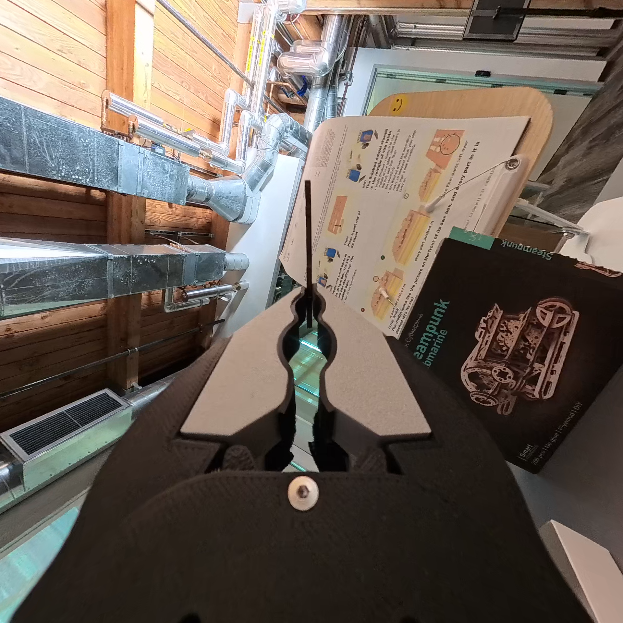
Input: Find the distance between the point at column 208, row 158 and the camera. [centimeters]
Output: From the lens, the point at column 208, row 158 is about 221.6 cm away.
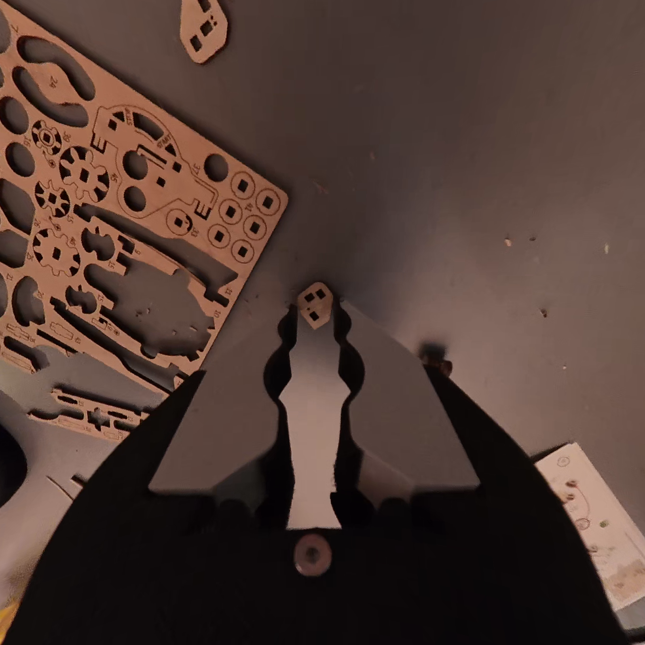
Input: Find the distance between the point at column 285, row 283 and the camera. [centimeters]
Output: From the lens, the point at column 285, row 283 is about 15.4 cm away.
